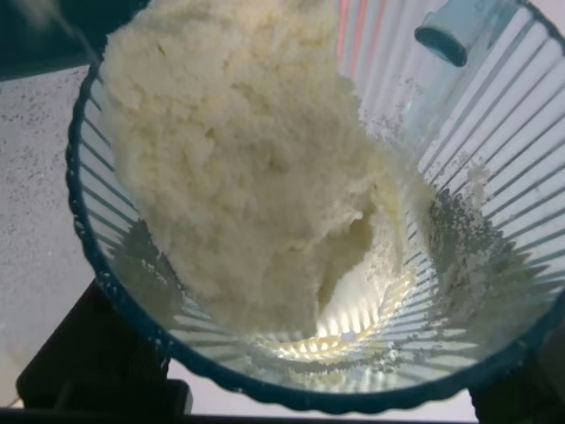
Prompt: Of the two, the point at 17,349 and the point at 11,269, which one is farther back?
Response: the point at 17,349

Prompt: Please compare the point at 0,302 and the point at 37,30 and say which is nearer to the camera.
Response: the point at 37,30

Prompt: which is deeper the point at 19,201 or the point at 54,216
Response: the point at 54,216

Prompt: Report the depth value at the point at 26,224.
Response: 13.4 inches

